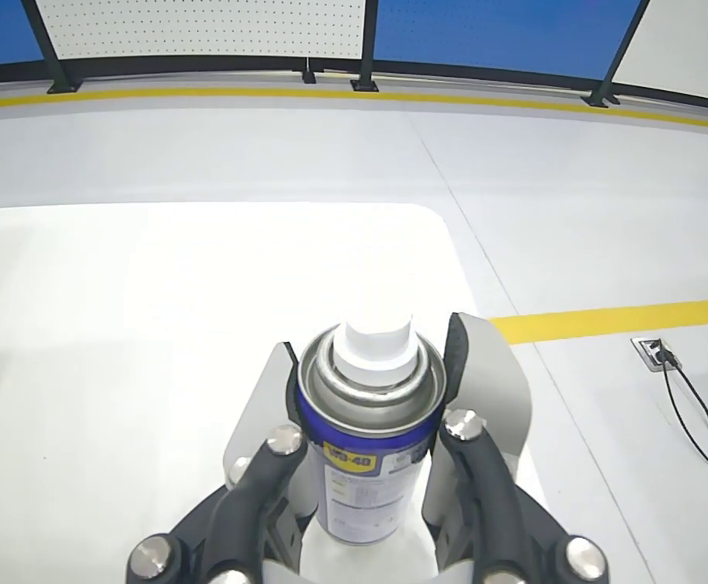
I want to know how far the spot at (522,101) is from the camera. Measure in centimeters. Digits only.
215
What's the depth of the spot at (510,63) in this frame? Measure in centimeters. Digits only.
219
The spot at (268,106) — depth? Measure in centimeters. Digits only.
188
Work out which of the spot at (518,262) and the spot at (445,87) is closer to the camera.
spot at (518,262)
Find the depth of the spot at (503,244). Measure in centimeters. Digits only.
128
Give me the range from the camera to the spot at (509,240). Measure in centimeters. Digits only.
129
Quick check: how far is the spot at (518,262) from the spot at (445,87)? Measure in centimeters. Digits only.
144
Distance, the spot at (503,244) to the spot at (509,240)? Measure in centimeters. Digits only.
4
